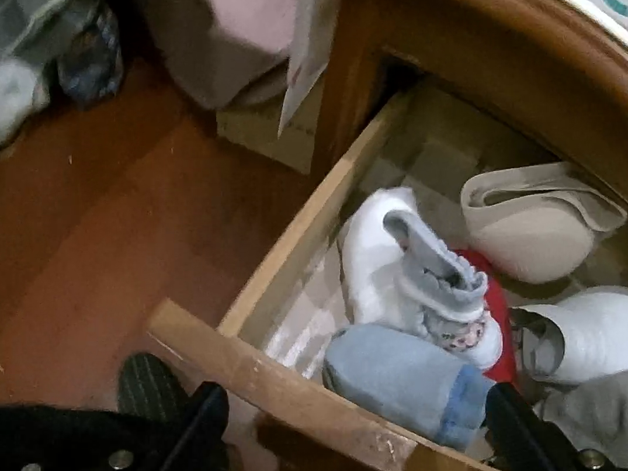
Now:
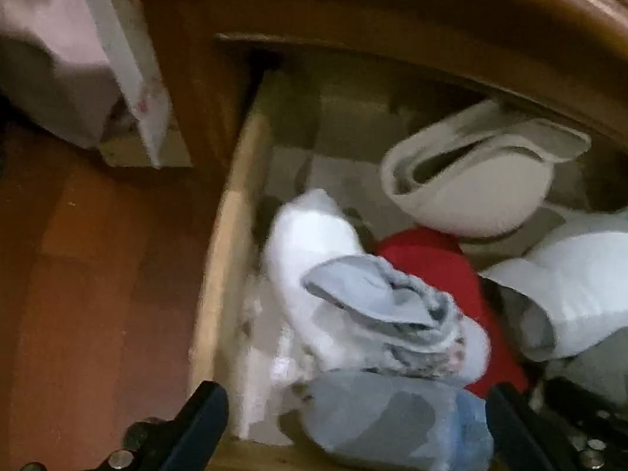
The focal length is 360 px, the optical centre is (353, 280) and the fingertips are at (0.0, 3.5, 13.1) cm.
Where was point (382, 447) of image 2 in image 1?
[386, 386]
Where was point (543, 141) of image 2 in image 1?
[590, 207]
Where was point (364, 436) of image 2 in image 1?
[374, 373]
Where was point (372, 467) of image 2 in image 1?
[373, 403]
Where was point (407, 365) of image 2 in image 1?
[432, 334]
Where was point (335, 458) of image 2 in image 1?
[344, 387]
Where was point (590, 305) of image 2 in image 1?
[599, 342]
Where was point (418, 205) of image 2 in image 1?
[482, 224]
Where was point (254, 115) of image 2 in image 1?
[378, 120]
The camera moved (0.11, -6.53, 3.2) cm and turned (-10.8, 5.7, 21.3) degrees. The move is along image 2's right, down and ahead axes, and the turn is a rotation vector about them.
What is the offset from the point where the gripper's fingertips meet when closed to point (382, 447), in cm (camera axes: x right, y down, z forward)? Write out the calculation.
Same point in image 1: (386, 386)
Lens distortion: too large to triangulate
Depth by eye ≈ 16.3 cm
Right of the camera ≈ 1.5 cm
Down from the camera ≈ 8.2 cm
Offset = (right, down, depth) − fingertips = (1.5, 8.2, 16.3) − (0.0, 3.5, 13.1) = (1.5, 4.7, 3.2) cm
Between the fingers? no
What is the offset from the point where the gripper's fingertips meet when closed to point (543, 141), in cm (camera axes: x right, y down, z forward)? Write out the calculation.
Same point in image 1: (590, 207)
Lens distortion: too large to triangulate
Depth by eye ≈ 17.8 cm
Right of the camera ≈ 11.1 cm
Down from the camera ≈ -8.1 cm
Offset = (right, down, depth) − fingertips = (11.1, -8.1, 17.8) − (0.0, 3.5, 13.1) = (11.1, -11.6, 4.7) cm
Between the fingers? no
